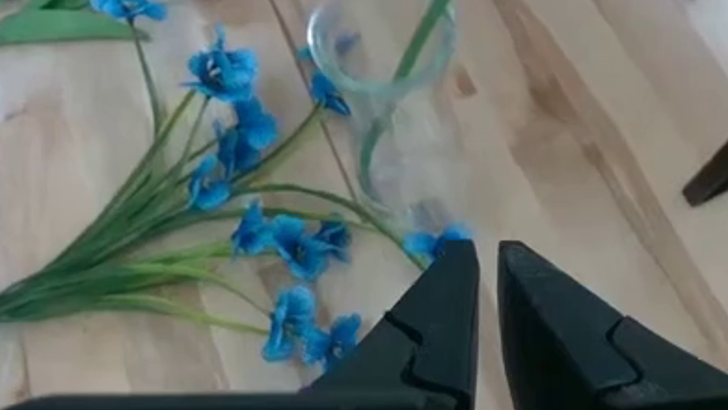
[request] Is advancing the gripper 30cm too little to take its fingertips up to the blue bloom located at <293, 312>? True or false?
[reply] False
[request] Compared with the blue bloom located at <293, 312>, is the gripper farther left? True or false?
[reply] False
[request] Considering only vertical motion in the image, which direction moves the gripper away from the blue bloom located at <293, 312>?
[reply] Up
